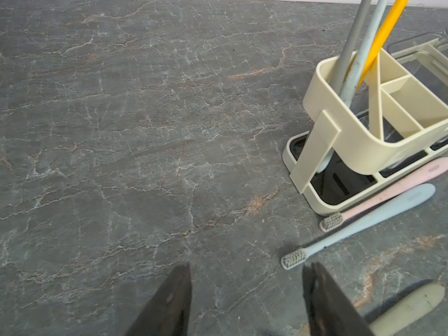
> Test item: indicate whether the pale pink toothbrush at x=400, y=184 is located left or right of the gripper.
right
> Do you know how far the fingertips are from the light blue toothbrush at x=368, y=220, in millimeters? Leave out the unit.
190
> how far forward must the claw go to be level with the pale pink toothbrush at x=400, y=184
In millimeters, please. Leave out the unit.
150
